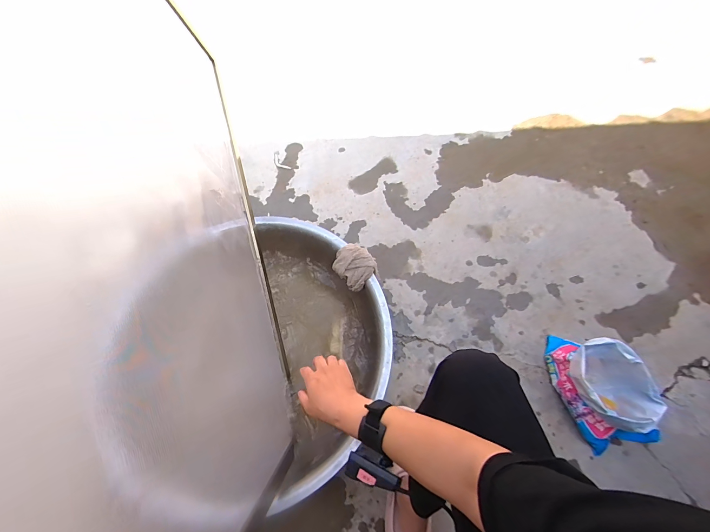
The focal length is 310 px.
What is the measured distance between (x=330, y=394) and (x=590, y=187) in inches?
47.19

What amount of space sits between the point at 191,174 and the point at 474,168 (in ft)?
3.471

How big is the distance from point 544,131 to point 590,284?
2.427 ft

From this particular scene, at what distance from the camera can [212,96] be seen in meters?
0.794

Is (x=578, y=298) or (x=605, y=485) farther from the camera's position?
(x=578, y=298)

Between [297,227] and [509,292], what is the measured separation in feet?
2.100

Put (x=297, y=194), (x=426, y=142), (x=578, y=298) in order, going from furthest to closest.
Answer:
(x=426, y=142) > (x=297, y=194) > (x=578, y=298)

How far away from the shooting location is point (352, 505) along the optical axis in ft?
2.303

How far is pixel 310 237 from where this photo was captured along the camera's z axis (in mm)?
856

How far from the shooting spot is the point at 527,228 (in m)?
1.034

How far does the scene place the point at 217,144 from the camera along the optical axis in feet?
2.492

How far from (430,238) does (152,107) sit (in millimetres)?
817

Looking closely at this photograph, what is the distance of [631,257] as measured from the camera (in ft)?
3.104

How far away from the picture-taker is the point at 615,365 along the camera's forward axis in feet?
2.378

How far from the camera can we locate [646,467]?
0.700 metres

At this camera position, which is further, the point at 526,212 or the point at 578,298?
the point at 526,212

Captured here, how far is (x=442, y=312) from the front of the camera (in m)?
0.897

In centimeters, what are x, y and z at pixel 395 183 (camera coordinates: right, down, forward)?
(15.3, -30.9, 116.7)

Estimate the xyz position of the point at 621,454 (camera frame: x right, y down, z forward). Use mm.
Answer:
(611, 434, 714)

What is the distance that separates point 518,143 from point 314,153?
2.730 feet

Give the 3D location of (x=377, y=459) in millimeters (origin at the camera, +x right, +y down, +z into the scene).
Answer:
(29, 250, 402)

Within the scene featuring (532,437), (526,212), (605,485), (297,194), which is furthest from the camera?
(297,194)

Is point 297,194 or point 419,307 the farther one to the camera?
point 297,194
